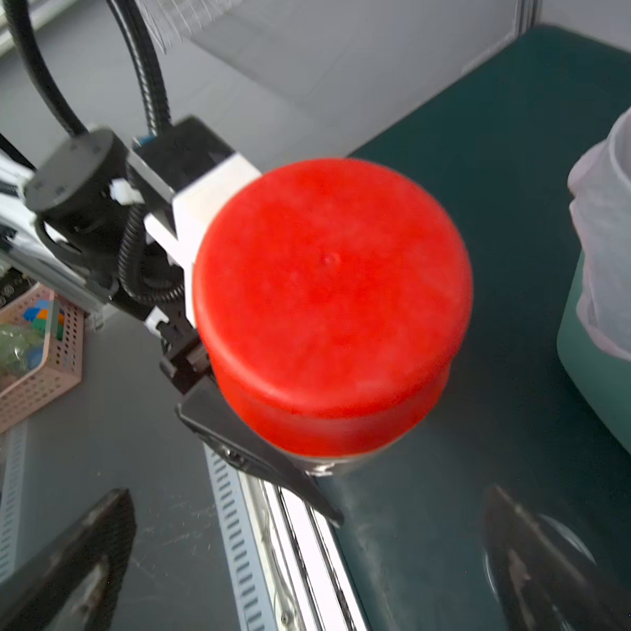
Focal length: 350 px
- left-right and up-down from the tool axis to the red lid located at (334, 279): 0.6 centimetres right, 5.9 centimetres up.
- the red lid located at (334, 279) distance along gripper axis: 0.8 centimetres.
